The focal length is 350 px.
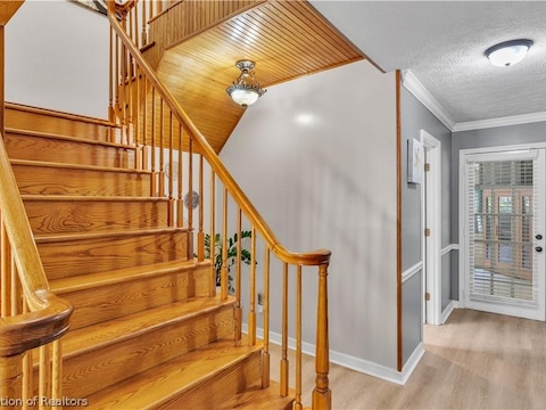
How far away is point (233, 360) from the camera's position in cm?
178

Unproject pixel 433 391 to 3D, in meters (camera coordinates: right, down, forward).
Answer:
(1.18, 1.37, 2.60)

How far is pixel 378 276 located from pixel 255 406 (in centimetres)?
154

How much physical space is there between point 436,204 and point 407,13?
2494 millimetres

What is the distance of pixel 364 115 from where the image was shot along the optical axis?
2895mm

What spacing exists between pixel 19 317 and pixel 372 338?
8.84 ft

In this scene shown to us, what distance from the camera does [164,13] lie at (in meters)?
2.91

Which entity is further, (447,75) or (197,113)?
(197,113)

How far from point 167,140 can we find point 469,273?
4.09 meters

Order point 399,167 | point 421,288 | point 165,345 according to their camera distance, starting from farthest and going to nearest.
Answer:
point 421,288, point 399,167, point 165,345

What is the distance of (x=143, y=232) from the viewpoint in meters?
2.10

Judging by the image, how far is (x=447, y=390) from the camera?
103 inches

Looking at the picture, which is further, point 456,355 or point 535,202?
point 535,202

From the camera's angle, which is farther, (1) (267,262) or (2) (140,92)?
(2) (140,92)

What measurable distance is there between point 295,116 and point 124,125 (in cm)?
155

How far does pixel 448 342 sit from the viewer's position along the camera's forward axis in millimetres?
3490

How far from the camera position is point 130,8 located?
336 cm

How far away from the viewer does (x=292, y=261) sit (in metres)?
1.71

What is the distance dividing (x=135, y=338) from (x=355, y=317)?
195 centimetres

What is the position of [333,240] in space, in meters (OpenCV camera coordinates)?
(0.54, 0.32, 3.11)

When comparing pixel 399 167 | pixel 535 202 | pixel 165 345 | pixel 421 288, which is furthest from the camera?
pixel 535 202

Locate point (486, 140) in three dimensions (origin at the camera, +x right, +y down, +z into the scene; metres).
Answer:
(2.63, -0.80, 4.41)

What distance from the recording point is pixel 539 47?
2.38 m
